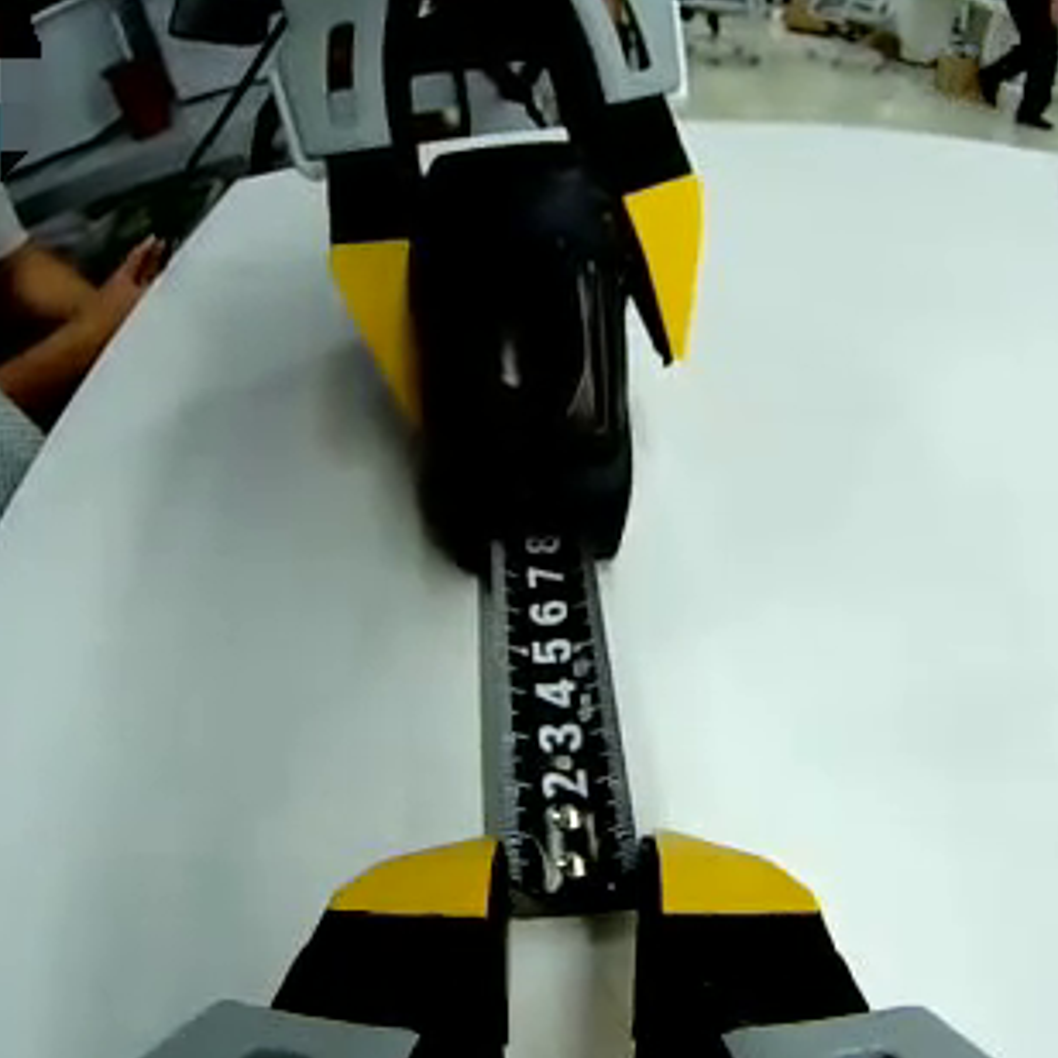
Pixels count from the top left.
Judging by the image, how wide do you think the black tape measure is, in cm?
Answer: 2.4 centimetres
